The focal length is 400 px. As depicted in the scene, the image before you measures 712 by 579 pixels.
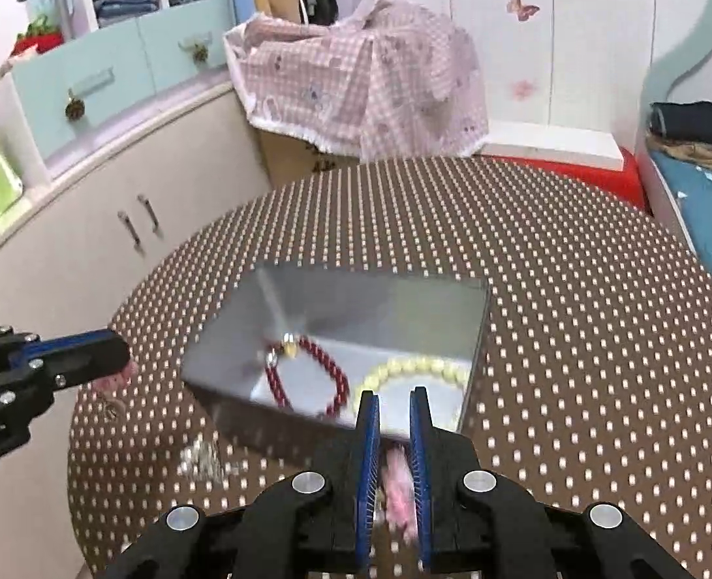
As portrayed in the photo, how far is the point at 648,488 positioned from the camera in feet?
0.510

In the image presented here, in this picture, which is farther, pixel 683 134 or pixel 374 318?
pixel 683 134

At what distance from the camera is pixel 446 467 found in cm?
8.1

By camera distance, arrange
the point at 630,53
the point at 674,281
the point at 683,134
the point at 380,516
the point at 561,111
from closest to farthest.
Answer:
the point at 380,516 < the point at 674,281 < the point at 683,134 < the point at 630,53 < the point at 561,111

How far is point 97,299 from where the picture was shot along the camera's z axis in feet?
2.575

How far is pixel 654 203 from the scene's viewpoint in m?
1.078

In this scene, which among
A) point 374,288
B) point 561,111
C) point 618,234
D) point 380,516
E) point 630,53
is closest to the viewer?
point 380,516

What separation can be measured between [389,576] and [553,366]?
0.161 m

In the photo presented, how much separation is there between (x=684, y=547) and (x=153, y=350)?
1.314 feet

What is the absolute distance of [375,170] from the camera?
1.637 ft

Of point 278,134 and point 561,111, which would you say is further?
point 561,111

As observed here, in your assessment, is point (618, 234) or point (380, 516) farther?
point (618, 234)

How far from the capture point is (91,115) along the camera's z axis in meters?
0.769

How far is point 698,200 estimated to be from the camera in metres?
0.827

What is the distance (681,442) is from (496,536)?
0.204 meters

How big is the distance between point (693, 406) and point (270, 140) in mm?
1228

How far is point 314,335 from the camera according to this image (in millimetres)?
286

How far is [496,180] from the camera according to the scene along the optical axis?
0.430 m

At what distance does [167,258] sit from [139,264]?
555 mm

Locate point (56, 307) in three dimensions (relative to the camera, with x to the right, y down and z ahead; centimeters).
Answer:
(-63.8, 2.9, 68.3)

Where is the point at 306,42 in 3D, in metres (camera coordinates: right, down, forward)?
(-0.146, -0.665, 0.936)

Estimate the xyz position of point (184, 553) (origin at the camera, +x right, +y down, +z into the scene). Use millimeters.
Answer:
(-31, 46, 55)

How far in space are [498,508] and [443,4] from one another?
173.3cm
